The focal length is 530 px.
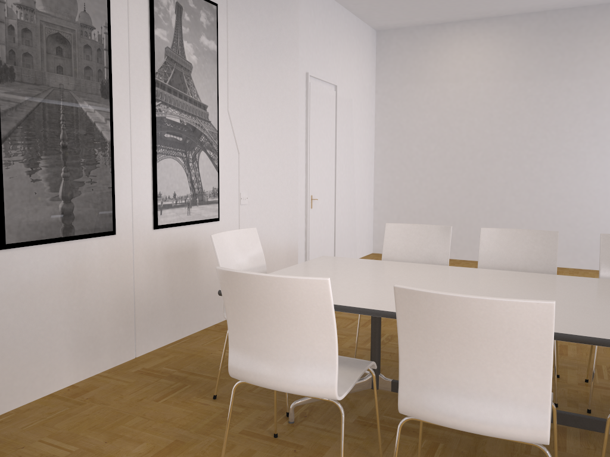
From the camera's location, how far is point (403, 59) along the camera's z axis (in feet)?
26.5

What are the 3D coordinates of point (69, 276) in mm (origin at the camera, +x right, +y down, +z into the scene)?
(-1401, 352, 3148)

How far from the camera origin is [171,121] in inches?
152

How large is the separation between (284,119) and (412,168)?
3323 millimetres

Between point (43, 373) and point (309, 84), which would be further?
point (309, 84)

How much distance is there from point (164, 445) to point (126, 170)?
1805 millimetres

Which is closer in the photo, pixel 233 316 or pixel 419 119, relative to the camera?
pixel 233 316

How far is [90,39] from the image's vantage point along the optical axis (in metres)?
3.18

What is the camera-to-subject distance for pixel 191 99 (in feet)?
13.3

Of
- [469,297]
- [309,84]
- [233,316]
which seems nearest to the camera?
[469,297]

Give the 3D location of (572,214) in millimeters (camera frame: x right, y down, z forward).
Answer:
(3653, -40, 7205)

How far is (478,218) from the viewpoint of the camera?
7.77m

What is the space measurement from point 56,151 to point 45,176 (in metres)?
0.16

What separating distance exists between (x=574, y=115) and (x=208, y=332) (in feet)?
18.8

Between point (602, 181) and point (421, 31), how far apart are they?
3322 mm

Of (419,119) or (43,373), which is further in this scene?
(419,119)

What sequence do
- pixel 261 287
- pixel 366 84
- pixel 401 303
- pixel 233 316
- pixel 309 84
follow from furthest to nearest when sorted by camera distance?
pixel 366 84 → pixel 309 84 → pixel 233 316 → pixel 261 287 → pixel 401 303

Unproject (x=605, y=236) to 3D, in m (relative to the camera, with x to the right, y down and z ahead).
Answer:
(1.83, 0.12, 3.21)

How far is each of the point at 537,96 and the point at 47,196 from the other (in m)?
6.54

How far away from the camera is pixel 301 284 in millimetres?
1838

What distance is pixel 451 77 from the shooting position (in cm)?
779

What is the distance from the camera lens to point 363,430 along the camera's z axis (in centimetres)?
265

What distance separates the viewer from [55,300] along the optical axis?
3.07m
